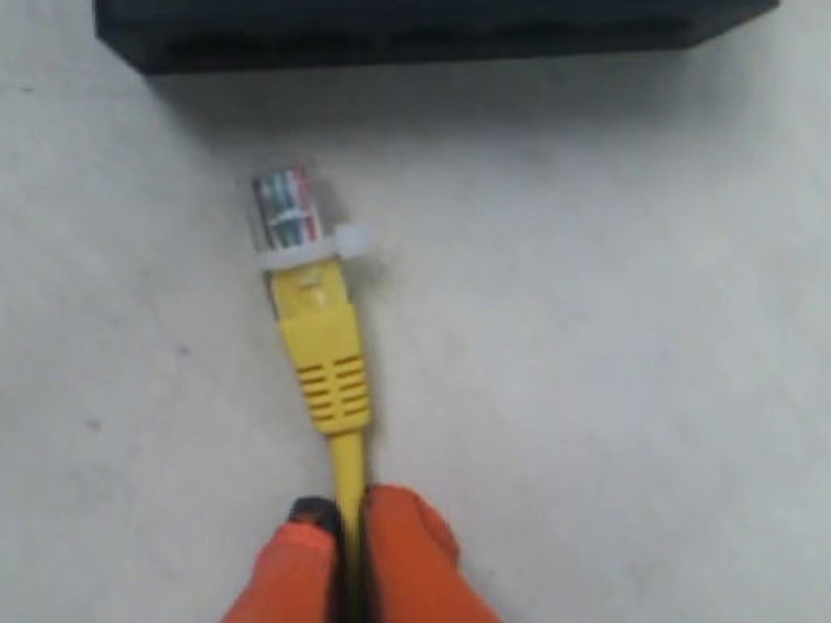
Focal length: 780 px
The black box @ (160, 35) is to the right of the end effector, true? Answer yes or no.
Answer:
No
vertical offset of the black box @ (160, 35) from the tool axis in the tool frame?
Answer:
Up 3.0 inches
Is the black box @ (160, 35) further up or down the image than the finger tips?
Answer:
Up
